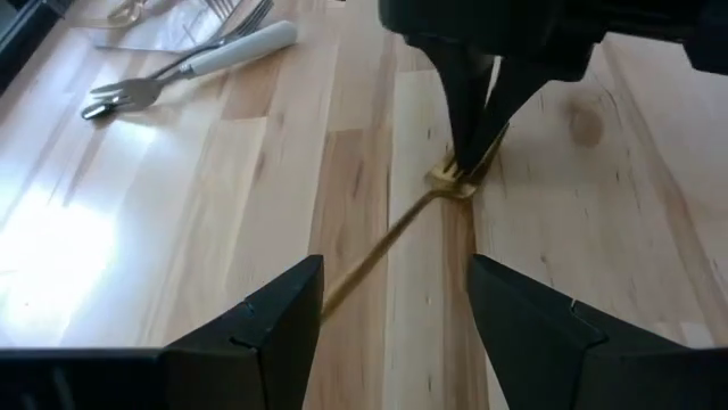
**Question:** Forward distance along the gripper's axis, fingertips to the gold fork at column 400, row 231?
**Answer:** Roughly 8.2 cm ahead of the tips.

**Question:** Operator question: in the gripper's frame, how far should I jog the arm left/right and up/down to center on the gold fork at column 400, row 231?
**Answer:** The gripper should go 0.8 cm to the right and 2.3 cm down.

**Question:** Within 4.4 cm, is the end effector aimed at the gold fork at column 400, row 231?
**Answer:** Yes.

